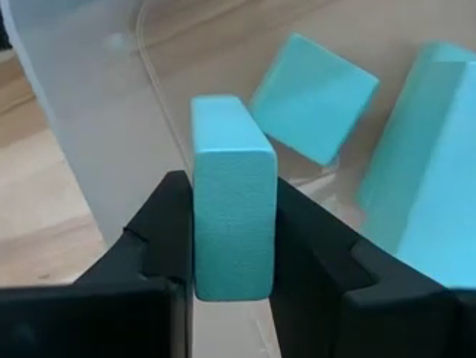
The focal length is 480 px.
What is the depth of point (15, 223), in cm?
18.8
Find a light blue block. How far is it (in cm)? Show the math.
Pixel: (233, 151)
Edges: (193, 198), (275, 197)
Size in pixels = sqrt((275 - 193)**2 + (198 - 197)**2) = 82 px
Real size ~ 1.5 cm
Distance from the camera = focal length * real size / size in pixels = 480 * 1.5 / 82 = 8.8 cm
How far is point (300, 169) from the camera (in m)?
0.18
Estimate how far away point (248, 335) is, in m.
0.18
